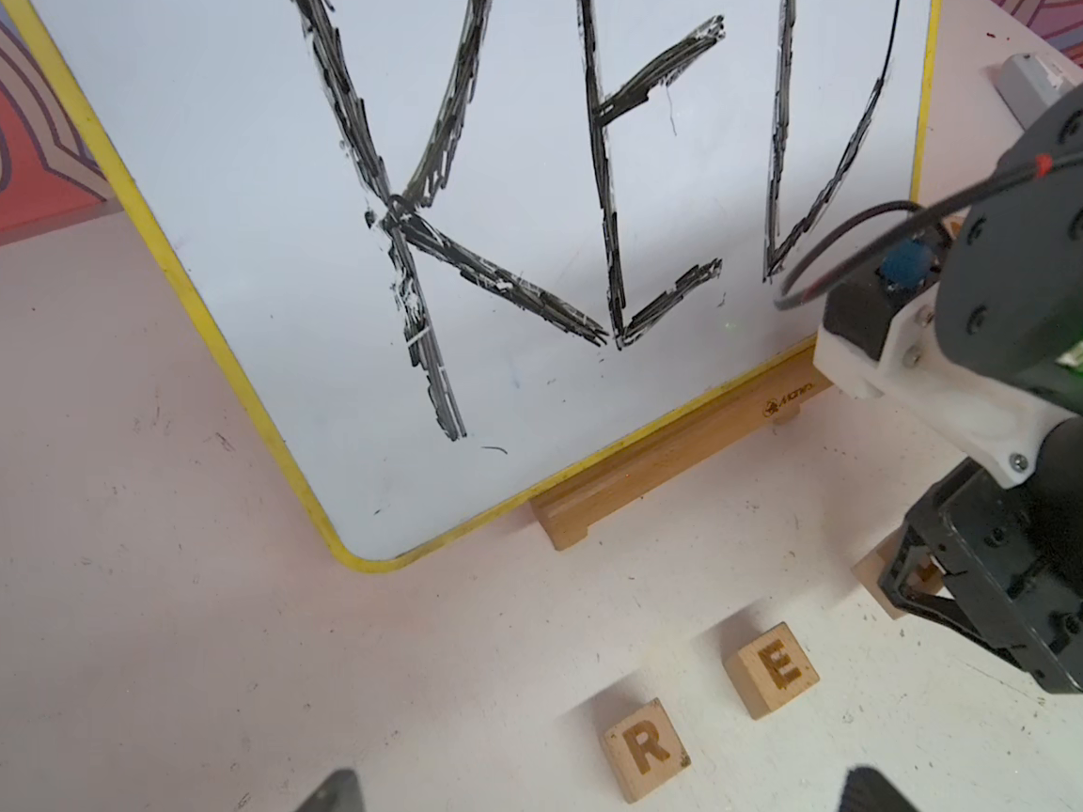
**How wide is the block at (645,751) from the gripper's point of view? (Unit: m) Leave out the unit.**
0.032

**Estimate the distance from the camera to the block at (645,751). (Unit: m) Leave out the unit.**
0.287

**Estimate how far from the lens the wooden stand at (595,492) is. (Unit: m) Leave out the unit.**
0.321

